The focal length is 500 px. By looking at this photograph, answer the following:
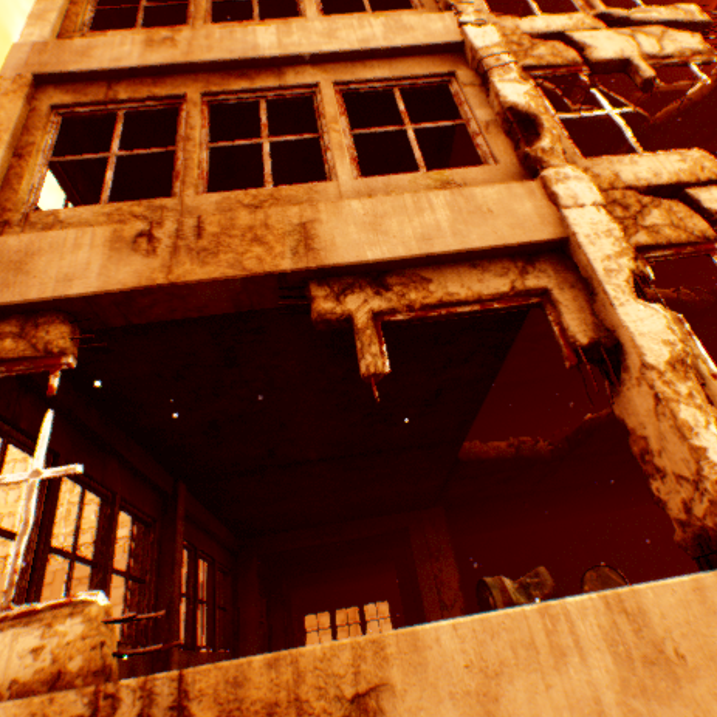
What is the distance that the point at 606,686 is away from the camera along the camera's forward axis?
243cm

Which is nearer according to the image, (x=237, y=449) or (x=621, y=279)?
(x=621, y=279)

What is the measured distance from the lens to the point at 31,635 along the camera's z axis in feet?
8.70

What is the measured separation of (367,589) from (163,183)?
76.8 ft

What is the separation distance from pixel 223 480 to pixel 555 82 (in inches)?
473

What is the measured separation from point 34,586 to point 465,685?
3.74 m

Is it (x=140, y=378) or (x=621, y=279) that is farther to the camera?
(x=140, y=378)

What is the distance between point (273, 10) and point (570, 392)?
13.3m

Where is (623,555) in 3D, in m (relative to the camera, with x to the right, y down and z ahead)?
(8.65, 6.31, 16.82)

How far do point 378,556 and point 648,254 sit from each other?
48.6 ft

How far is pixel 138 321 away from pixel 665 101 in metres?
16.2

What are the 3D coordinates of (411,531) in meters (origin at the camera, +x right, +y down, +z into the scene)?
(1.27, 4.08, 12.34)

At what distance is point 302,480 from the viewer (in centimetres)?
910

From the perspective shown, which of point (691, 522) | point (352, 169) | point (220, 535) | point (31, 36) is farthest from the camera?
point (220, 535)

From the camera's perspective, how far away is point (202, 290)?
3670 millimetres

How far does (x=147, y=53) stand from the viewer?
5079mm

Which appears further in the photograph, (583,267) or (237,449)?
(237,449)

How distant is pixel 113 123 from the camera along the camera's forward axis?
573 centimetres

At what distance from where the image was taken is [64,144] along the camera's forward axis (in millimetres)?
5435

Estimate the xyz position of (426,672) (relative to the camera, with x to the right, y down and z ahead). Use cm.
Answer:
(32, 145, 246)

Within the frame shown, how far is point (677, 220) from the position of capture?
4.06 meters

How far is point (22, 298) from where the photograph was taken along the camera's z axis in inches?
138

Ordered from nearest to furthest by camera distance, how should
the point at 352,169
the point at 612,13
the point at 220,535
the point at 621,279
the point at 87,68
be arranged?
the point at 621,279 → the point at 352,169 → the point at 87,68 → the point at 612,13 → the point at 220,535
